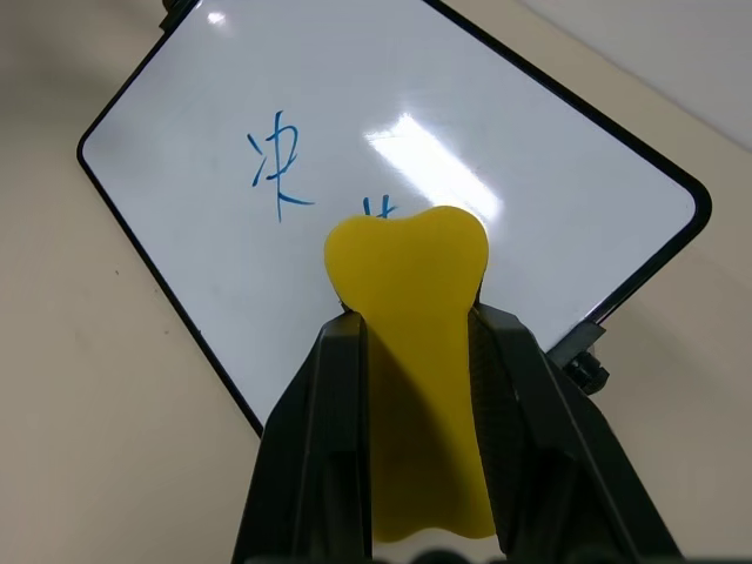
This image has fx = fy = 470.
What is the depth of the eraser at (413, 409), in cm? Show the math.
Physical size ~ 6.4 cm
Edges: (404, 218), (419, 530)
Size in the image = sqrt((419 - 404)**2 + (530 - 218)**2) = 312 px
Depth = focal length * physical size / size in the image = 470 * 6.4 / 312 = 9.6 cm
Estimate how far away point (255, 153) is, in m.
0.210
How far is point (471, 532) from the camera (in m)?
0.094
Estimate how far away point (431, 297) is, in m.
0.097
